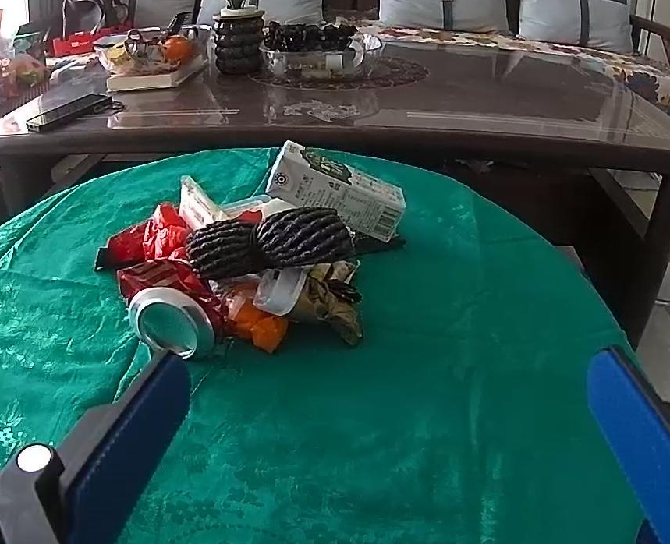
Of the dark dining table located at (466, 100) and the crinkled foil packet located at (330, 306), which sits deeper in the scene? dark dining table
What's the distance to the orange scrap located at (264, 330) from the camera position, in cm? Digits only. 34
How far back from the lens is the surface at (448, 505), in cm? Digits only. 24
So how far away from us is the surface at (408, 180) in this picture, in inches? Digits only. 22
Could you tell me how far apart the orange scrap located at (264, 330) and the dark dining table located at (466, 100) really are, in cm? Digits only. 59
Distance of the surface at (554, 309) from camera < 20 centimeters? no
